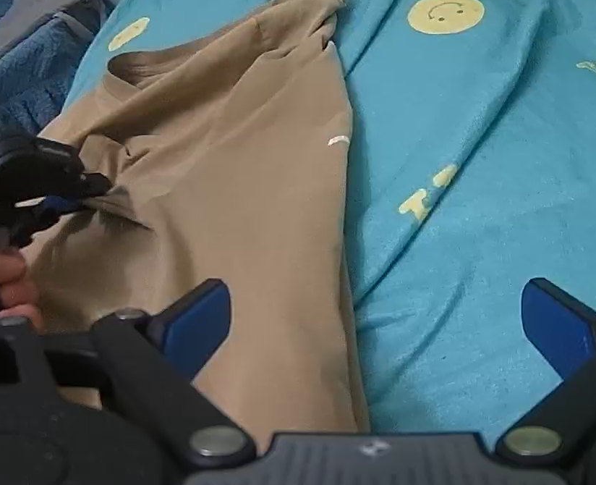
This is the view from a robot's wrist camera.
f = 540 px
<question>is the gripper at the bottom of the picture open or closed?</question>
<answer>wide open</answer>
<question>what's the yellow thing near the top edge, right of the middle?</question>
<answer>it's a smiley face printed on the fabric.</answer>
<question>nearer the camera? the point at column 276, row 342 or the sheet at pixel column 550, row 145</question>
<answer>point at column 276, row 342</answer>
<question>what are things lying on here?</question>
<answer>a blue-green printed sheet</answer>
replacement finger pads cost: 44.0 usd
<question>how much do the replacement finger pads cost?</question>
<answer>the replacement finger pads cost 44.0 usd.</answer>
